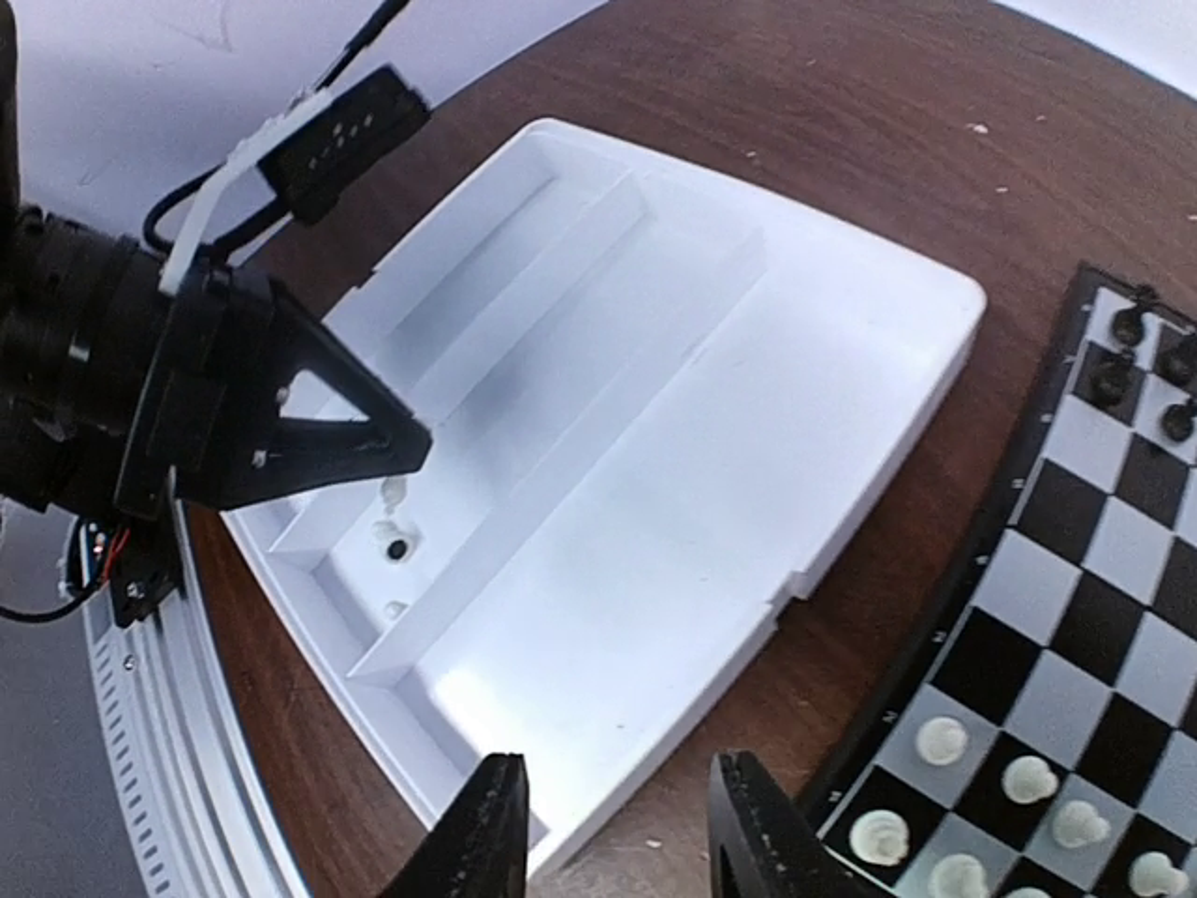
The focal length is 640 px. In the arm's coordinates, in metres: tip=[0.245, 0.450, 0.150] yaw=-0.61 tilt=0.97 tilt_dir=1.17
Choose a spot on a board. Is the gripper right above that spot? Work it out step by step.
Board: at (1053, 640)
Spot straight below the gripper: (728, 775)
Offset right in the picture ≈ 0.120 m
Offset up in the picture ≈ 0.028 m
Picture right, in the arm's axes = (cos(yaw), sin(yaw)) = (cos(-0.61), sin(-0.61)) = (0.820, -0.573)
Picture up, in the arm's axes = (-sin(yaw), cos(yaw)) = (0.573, 0.820)
Move = offset right × picture right + offset up × picture up = 0.120 × (0.820, -0.573) + 0.028 × (0.573, 0.820) = (0.114, -0.046) m
New position = tip + move = (0.245, 0.450) + (0.114, -0.046) = (0.359, 0.404) m
Length of the move = √(0.114² + (-0.046)²) = 0.123 m
Lined up (within 0.02 m)? 0.123 ≥ 0.02, so no
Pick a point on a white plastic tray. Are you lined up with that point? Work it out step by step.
White plastic tray: at (670, 373)
Spot straight below the gripper: (728, 775)
Offset right in the picture ≈ -0.009 m
Offset up in the picture ≈ 0.165 m
Picture right, in the arm's axes = (cos(yaw), sin(yaw)) = (cos(-0.61), sin(-0.61)) = (0.820, -0.573)
Picture up, in the arm's axes = (-sin(yaw), cos(yaw)) = (0.573, 0.820)
Move = offset right × picture right + offset up × picture up = -0.009 × (0.820, -0.573) + 0.165 × (0.573, 0.820) = (0.087, 0.140) m
New position = tip + move = (0.245, 0.450) + (0.087, 0.140) = (0.332, 0.590) m
Length of the move = √(0.087² + 0.140²) = 0.165 m
Lined up (within 0.02 m)? 0.165 ≥ 0.02, so no
